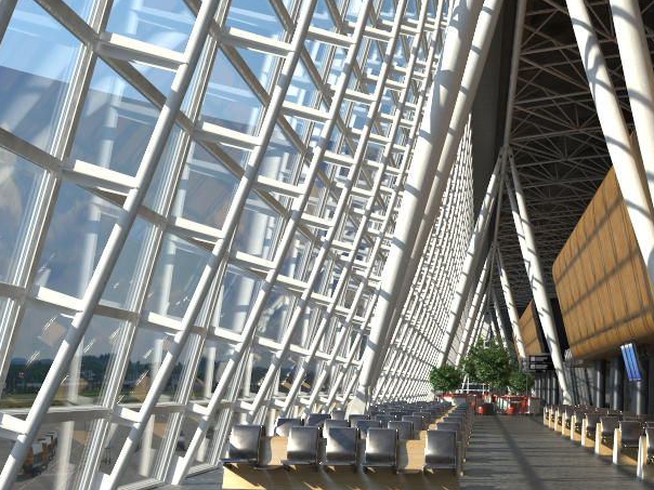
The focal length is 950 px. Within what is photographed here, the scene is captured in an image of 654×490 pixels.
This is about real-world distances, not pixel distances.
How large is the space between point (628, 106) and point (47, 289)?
46850mm

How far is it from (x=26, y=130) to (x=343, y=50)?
10502mm

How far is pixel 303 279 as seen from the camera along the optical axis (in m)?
19.0

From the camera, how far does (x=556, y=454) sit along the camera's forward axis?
814 inches

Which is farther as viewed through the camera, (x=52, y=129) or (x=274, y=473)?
(x=274, y=473)

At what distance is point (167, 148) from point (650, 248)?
46.6 feet

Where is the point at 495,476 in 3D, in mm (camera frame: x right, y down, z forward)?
(2768, 3808, 15292)

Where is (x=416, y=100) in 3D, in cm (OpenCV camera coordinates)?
(255, -406, 2752)

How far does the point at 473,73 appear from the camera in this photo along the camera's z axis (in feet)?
78.1

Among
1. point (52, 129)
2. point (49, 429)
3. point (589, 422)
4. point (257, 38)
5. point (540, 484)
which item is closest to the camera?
point (52, 129)

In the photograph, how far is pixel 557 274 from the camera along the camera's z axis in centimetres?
4655

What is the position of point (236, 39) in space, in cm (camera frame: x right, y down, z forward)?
(-100, -229, 1127)

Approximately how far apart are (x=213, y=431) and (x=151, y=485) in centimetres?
279

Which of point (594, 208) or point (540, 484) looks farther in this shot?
point (594, 208)

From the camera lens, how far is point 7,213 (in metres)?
7.91

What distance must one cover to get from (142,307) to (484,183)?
49511mm

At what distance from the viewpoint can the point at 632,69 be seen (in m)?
19.2

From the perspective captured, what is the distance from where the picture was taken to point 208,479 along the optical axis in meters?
14.1

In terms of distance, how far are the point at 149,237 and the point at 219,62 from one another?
2.31 meters

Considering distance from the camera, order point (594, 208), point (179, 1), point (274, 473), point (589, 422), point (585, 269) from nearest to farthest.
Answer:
point (179, 1), point (274, 473), point (589, 422), point (594, 208), point (585, 269)

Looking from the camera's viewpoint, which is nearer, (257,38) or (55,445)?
(55,445)

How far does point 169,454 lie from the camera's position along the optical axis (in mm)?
13431

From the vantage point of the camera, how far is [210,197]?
12595 mm
